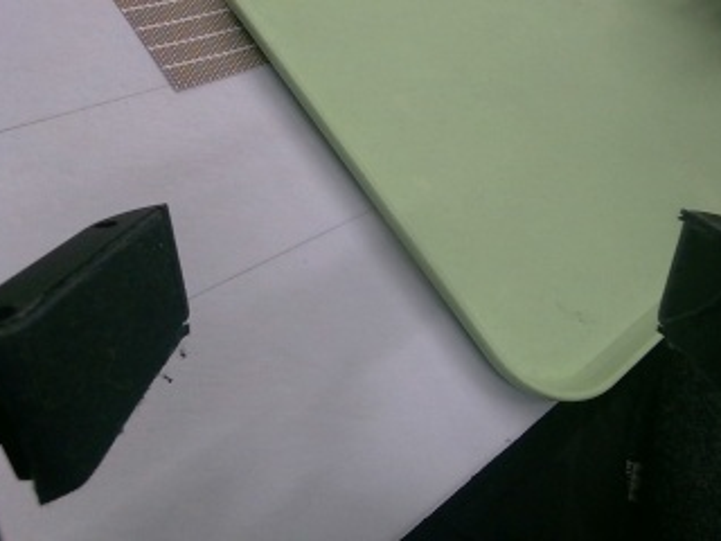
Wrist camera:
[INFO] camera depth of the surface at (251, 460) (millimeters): 158
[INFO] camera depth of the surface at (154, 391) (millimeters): 161
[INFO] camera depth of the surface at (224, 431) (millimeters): 160
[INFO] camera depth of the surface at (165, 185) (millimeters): 193
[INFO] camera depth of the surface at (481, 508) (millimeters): 218
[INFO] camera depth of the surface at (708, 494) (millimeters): 209
